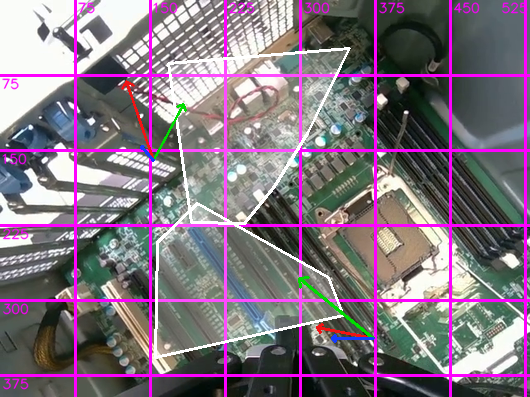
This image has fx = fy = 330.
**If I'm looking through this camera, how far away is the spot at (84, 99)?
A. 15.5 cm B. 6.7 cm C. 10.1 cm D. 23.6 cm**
A

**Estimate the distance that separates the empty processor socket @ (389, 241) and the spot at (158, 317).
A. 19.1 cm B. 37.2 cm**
A

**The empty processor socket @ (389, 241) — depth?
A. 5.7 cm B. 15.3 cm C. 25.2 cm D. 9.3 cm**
C

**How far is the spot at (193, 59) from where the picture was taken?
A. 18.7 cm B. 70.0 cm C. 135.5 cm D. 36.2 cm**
A

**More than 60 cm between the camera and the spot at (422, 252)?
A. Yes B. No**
B

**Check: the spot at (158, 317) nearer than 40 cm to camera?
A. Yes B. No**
A

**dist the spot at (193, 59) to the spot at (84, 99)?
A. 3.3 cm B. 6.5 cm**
B

